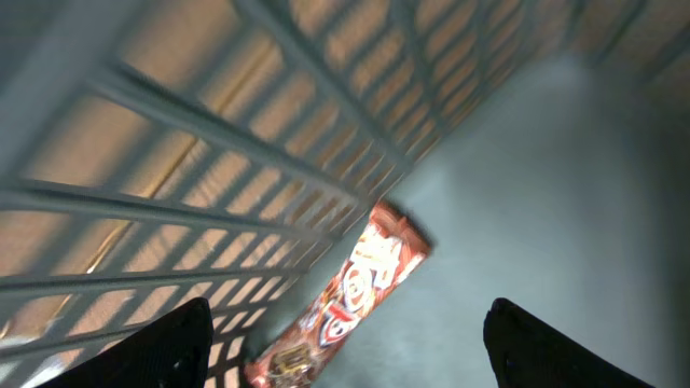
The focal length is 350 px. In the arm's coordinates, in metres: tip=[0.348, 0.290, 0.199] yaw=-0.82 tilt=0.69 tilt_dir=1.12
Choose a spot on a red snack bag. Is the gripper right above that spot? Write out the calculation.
Red snack bag: at (391, 249)
Where the gripper would land: (415, 280)
Error right in the image ≈ -0.017 m
Error up in the image ≈ 0.023 m
Image right, in the arm's axes = (cos(yaw), sin(yaw)) = (cos(-0.82), sin(-0.82)) = (0.682, -0.731)
Image up, in the arm's axes = (-sin(yaw), cos(yaw)) = (0.731, 0.682)
Move = error right * image right + error up * image up = -0.017 * (0.682, -0.731) + 0.023 * (0.731, 0.682) = (0.005, 0.028) m
Target = tip + move = (0.348, 0.290) + (0.005, 0.028) = (0.353, 0.318) m
Length of the move = sqrt(0.005^2 + 0.028^2) = 0.028 m
Lined up (within 0.02 m)? 0.028 >= 0.02, so no
